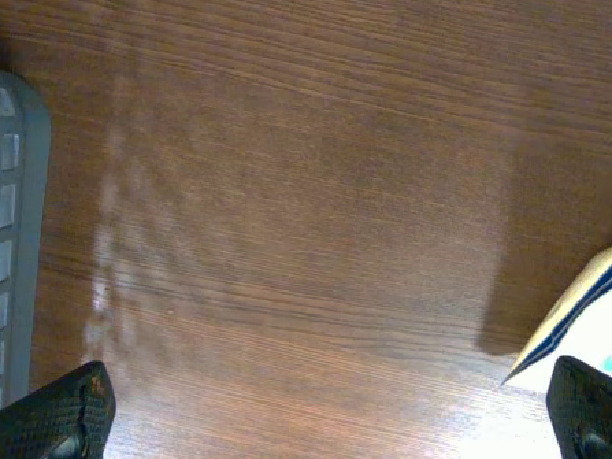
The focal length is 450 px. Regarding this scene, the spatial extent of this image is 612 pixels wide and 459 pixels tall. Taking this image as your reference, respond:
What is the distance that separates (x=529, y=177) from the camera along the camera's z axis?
0.284 metres

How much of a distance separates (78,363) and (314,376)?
0.622 ft

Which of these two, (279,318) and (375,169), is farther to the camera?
(279,318)

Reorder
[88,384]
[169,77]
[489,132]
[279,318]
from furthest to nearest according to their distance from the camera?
[279,318], [169,77], [489,132], [88,384]

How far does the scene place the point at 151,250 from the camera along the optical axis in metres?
0.336

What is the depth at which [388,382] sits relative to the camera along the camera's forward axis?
12.96 inches

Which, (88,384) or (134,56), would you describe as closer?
(88,384)

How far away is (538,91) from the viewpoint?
27.3 centimetres

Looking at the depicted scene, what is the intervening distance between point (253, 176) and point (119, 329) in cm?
16.3

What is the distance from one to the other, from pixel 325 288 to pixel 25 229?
0.213m

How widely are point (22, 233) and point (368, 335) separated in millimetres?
252

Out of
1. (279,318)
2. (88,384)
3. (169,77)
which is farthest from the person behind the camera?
(279,318)

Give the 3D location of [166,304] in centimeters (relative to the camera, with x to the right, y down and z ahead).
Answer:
(-10.5, 5.7, 34.3)

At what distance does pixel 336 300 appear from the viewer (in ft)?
1.057

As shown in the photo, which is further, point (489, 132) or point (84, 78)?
point (84, 78)

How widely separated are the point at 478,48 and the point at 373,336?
208 millimetres

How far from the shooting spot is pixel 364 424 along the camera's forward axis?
33.9 centimetres

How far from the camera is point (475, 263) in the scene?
30.1cm

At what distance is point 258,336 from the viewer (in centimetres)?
33.7

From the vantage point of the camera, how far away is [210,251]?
1.079 feet

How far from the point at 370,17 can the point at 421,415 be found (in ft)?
0.934

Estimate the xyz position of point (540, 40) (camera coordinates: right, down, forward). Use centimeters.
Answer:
(14.6, -11.8, 26.7)

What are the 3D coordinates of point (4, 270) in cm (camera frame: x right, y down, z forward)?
(-19.7, 2.7, 30.2)
